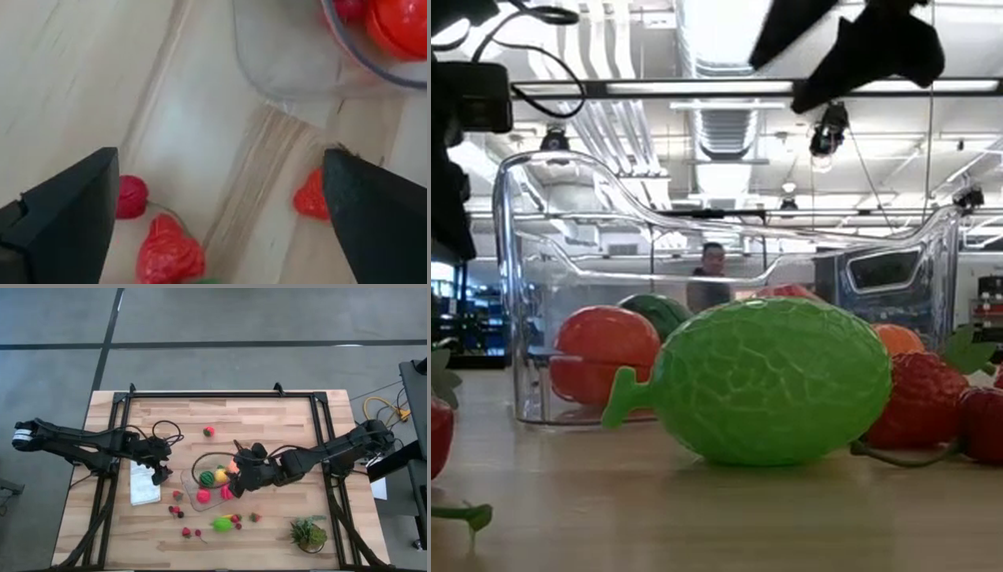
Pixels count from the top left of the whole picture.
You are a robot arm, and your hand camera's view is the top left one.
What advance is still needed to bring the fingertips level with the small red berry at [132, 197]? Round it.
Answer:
Approximately 3 inches
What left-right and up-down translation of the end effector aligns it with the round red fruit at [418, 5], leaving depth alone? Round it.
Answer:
Right by 4 inches, up by 1 inch
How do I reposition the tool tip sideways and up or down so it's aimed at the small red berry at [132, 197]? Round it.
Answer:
Left by 1 inch, down by 2 inches
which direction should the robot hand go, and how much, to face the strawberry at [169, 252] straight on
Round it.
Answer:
Left by 1 inch, down by 3 inches
